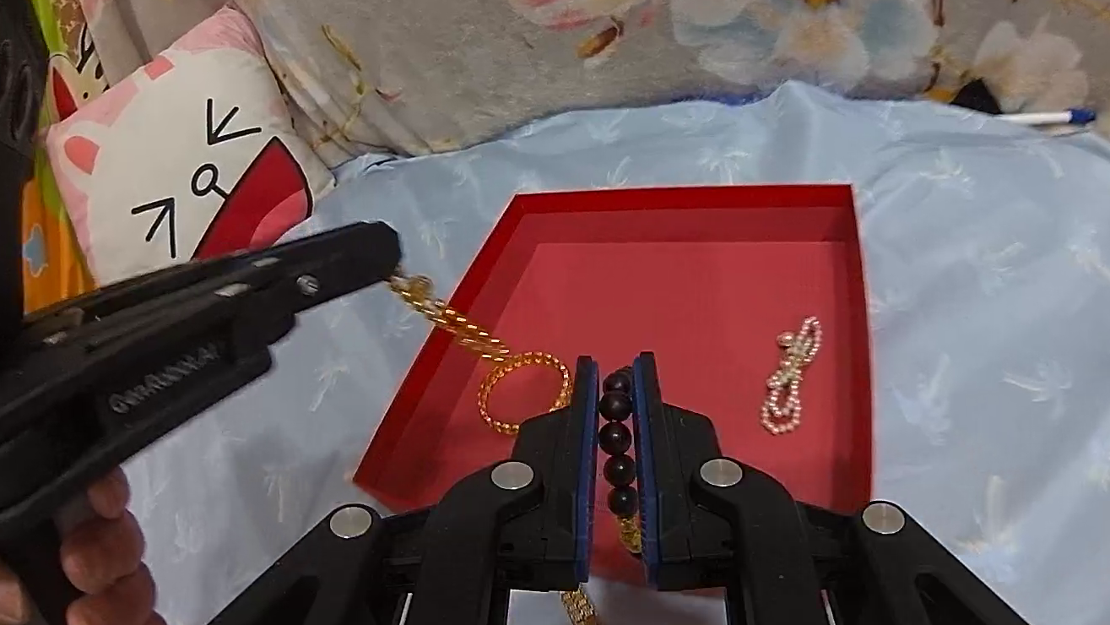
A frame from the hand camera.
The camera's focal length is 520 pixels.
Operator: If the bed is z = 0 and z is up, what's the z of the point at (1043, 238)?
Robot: 2 cm
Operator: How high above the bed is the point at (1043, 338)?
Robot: 0 cm
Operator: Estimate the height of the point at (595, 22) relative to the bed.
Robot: 13 cm
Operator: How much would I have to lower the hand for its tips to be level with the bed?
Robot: 14 cm
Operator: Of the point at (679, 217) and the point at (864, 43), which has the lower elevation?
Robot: the point at (679, 217)
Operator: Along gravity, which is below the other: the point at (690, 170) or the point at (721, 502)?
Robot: the point at (690, 170)
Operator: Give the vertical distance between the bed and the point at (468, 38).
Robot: 13 cm
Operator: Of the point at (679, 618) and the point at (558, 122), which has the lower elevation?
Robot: the point at (679, 618)
